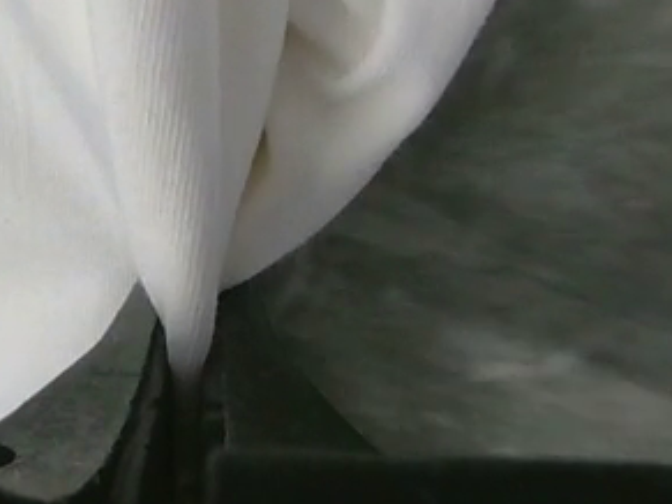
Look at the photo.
The real-world distance between point column 513, row 257 and point column 331, row 102 is approximately 3.9 cm.
Of the two, point column 190, row 378 and point column 206, row 271, the one nearest the camera is point column 190, row 378.
The depth of point column 624, row 260 is 13.5 cm.
The direct distance between point column 255, row 181 and point column 661, row 456 works out to 7.7 cm.
The z-distance from the camera to point column 255, row 181 is 13.3 cm.
The camera sees point column 661, row 456 at a depth of 15.0 cm.
The direct distance between point column 190, row 378 and point column 624, row 260 works out to 6.8 cm.
The camera is separated from point column 513, row 257 by 14.2 cm.
